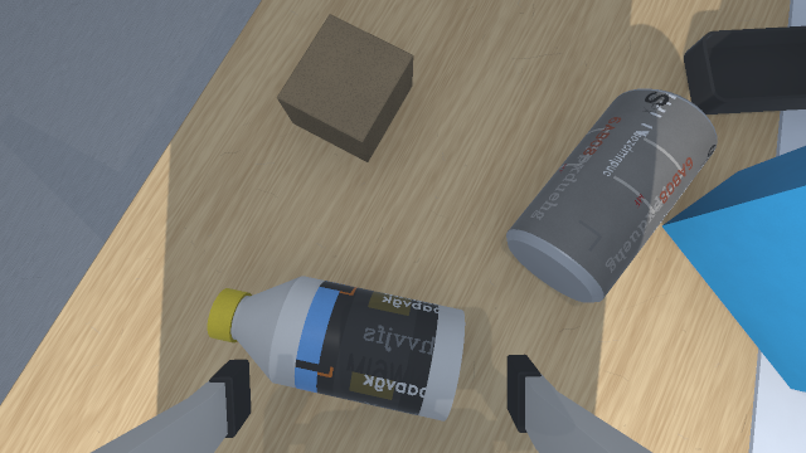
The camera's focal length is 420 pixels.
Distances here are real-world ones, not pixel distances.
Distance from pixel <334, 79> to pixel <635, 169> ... 0.184 metres
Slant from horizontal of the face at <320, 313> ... 27 deg
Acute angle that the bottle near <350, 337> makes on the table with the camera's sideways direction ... 12 deg
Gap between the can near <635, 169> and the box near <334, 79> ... 0.104 metres
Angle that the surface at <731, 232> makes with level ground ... 90 deg
